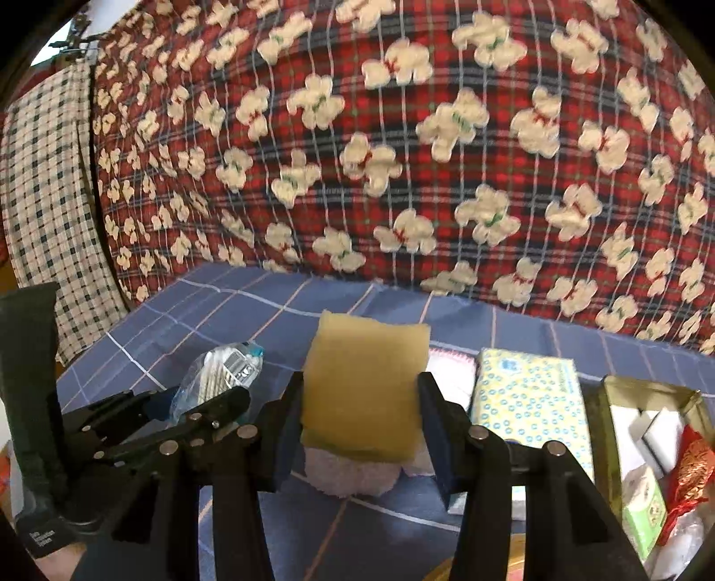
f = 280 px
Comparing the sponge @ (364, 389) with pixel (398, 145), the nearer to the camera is the sponge @ (364, 389).
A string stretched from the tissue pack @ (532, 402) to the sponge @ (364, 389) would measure 0.128 meters.
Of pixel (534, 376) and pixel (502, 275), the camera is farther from pixel (502, 275).
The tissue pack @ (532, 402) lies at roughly 0.155 meters from the camera.
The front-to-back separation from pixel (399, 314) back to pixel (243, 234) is 0.093 meters.
